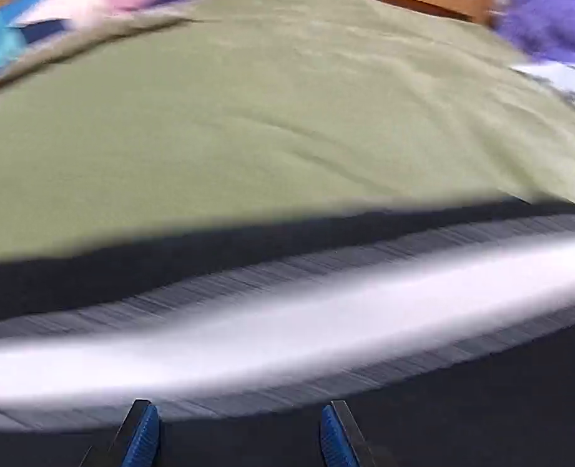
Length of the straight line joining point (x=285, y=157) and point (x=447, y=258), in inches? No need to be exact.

They're about 6 inches apart.

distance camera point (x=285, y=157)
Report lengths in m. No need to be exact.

Depth: 0.27 meters.

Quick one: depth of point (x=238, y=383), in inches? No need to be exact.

About 5 inches from the camera.

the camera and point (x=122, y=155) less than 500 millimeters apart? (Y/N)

Y.

